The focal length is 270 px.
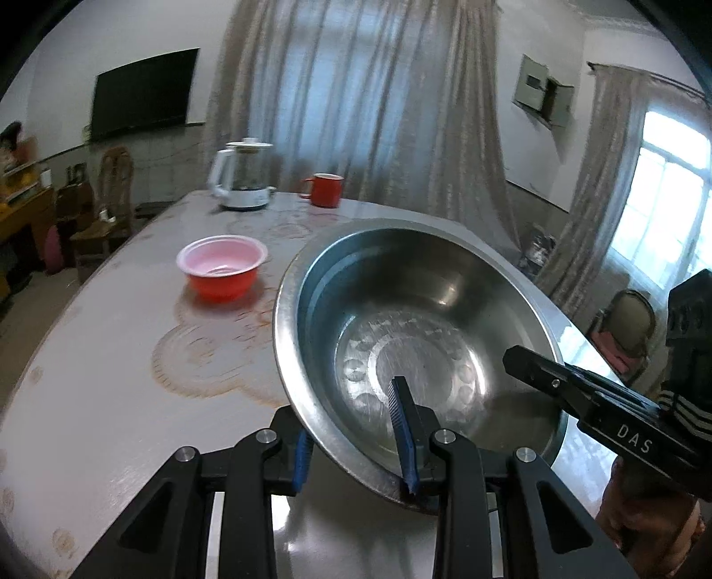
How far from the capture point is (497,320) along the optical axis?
0.587 ft

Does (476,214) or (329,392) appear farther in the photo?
(476,214)

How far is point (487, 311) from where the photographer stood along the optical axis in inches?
7.16

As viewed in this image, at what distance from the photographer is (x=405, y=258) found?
175 millimetres

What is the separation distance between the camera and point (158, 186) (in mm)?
1525

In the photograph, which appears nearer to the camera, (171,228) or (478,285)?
(478,285)

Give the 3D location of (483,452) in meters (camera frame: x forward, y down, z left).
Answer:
(0.072, 0.045, -0.042)

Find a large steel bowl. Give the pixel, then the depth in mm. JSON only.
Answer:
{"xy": [414, 321], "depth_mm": 179}

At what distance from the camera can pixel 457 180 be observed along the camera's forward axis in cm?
165.2

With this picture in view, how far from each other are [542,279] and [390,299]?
2.63 meters

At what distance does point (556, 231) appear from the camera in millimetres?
2155

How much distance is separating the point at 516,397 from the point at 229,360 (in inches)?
9.87

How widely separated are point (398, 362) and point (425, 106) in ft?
6.42

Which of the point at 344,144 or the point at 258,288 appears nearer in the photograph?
the point at 258,288

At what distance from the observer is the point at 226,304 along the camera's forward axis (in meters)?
0.32

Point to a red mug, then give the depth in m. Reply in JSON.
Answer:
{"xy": [325, 189], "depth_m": 0.693}

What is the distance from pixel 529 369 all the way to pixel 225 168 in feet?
2.16

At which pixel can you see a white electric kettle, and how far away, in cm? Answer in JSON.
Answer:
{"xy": [243, 178], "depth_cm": 56.3}

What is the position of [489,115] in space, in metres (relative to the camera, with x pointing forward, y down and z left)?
(1.422, -1.417, -0.981)

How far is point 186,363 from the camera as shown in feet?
0.76
